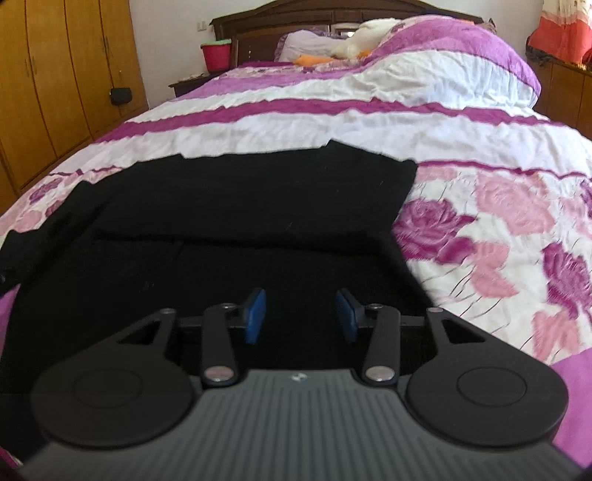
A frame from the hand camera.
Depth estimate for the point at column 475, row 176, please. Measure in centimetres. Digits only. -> 29.3
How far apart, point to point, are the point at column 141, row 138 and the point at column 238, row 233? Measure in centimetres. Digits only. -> 52.4
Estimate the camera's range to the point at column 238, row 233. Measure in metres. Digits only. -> 0.247
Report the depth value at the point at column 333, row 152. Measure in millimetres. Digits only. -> 355
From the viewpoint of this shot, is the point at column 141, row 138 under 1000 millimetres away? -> Yes
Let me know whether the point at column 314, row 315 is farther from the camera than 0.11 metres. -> Yes
